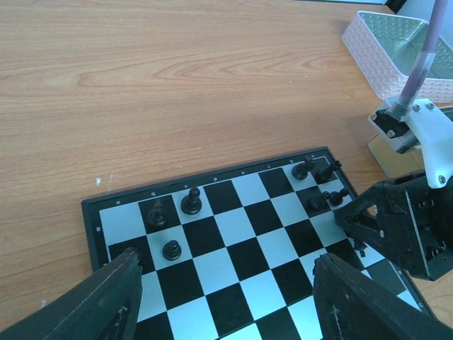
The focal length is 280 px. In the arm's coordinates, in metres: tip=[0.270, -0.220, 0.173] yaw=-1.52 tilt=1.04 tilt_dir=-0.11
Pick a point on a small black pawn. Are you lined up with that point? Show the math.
Small black pawn: pixel (172, 249)
Where the gripper would land if lowered straight down: (180, 316)
Error right in the image ≈ -0.013 m
Error up in the image ≈ 0.047 m
Image right, in the arm's axes = (cos(yaw), sin(yaw)) = (cos(-1.52), sin(-1.52)) = (0.051, -0.999)
Image up, in the arm's axes = (-sin(yaw), cos(yaw)) = (0.999, 0.051)
Move = error right * image right + error up * image up = -0.013 * (0.051, -0.999) + 0.047 * (0.999, 0.051) = (0.046, 0.015) m
Target = tip + move = (0.270, -0.220) + (0.046, 0.015) = (0.316, -0.205) m
Distance to move = sqrt(0.046^2 + 0.015^2) = 0.048 m
Lined up (within 0.02 m)? 0.048 >= 0.02, so no
